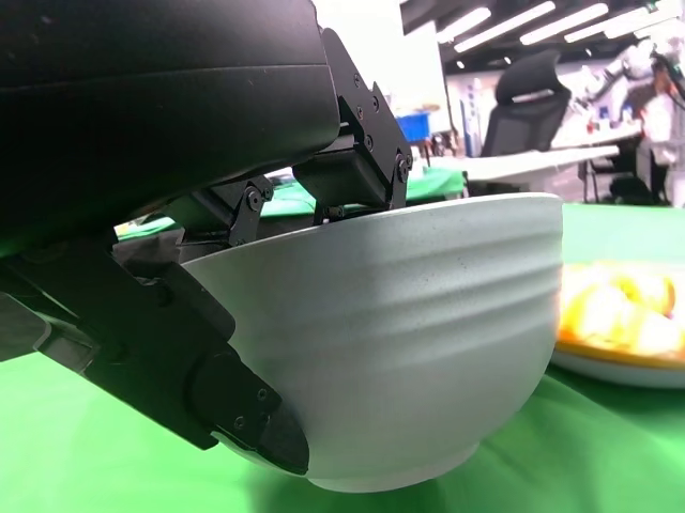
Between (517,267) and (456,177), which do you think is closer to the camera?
(517,267)

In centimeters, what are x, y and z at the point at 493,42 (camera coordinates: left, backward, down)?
(-174.8, -505.2, -262.5)

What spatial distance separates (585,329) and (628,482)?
0.086 metres

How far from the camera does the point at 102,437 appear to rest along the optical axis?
0.317 meters

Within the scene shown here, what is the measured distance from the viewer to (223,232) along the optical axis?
173 mm

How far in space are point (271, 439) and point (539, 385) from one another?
0.725ft

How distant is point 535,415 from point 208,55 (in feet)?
0.862

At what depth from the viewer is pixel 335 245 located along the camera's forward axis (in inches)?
4.89

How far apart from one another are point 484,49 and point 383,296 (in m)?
5.812

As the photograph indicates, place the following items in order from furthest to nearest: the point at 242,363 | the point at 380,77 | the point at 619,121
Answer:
the point at 619,121 > the point at 380,77 > the point at 242,363

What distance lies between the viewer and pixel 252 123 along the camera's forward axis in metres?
0.083

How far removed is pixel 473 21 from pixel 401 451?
587.9cm

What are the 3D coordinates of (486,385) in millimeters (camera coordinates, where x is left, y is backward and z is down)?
(-49, -149, 45)

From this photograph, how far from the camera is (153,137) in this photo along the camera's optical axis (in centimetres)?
7.1

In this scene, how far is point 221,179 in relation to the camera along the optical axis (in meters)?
0.083

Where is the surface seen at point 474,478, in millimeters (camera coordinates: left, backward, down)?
(-66, -221, 117)

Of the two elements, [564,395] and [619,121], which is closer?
[564,395]

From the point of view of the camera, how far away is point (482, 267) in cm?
13.7

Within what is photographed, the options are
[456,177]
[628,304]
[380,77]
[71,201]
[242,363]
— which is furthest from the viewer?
[380,77]

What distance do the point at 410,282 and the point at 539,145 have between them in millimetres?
2103

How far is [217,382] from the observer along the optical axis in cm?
10.8

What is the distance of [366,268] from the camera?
0.125m

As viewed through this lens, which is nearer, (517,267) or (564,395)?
(517,267)
